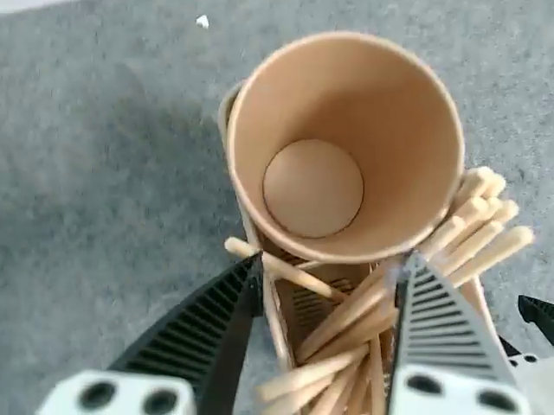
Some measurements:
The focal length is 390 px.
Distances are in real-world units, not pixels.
1. How far do you reckon pixel column 164, row 373 is from pixel column 192, row 266? Roughly is fine. Write numbers in words.
Twenty centimetres.
2. How far from the camera would you say pixel column 177, row 223 is? Roughly is fine. Write numbers in words.
Twenty-nine centimetres.
3. Quick sanity check: pixel column 446, row 42 more than 20 centimetres out from the camera? Yes or no?
Yes.
